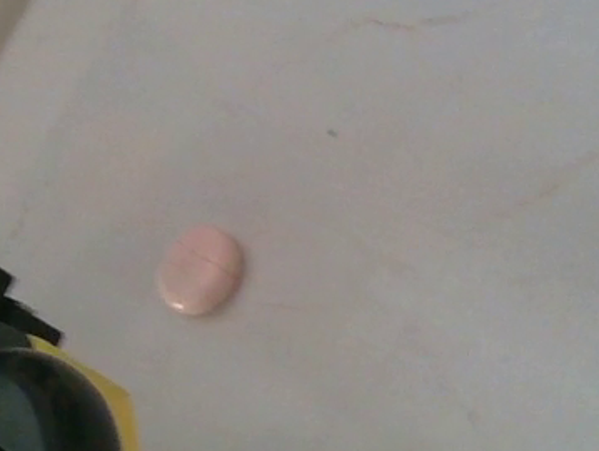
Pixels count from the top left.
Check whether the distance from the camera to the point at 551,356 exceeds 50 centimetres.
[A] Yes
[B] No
[B]
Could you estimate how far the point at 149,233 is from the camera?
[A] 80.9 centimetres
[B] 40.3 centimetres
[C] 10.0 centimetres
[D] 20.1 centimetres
[B]
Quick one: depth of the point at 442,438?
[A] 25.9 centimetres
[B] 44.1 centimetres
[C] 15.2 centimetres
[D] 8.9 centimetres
[A]
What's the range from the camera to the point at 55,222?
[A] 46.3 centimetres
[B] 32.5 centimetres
[A]
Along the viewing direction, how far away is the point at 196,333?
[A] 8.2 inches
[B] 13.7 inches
[B]
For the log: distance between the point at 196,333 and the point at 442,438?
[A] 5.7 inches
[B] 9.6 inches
[A]
